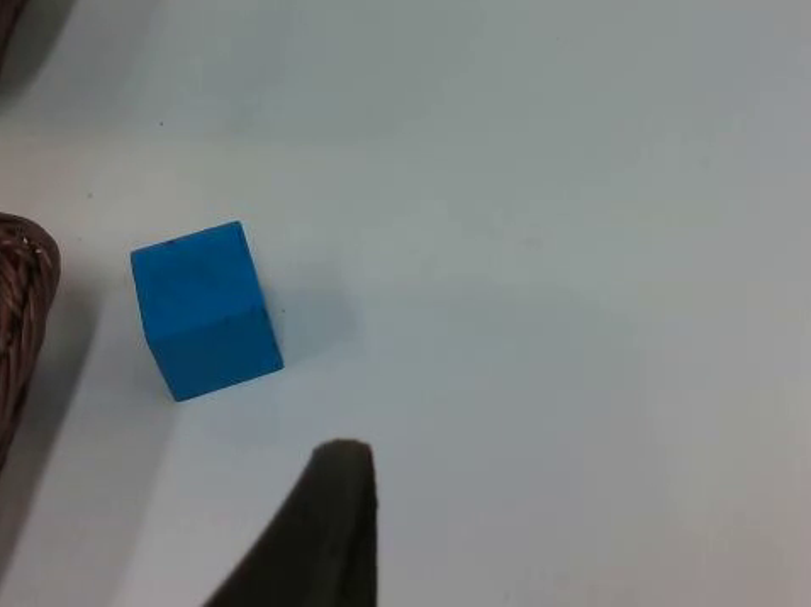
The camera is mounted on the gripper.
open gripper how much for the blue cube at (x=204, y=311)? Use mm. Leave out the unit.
50
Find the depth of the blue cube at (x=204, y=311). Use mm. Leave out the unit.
417
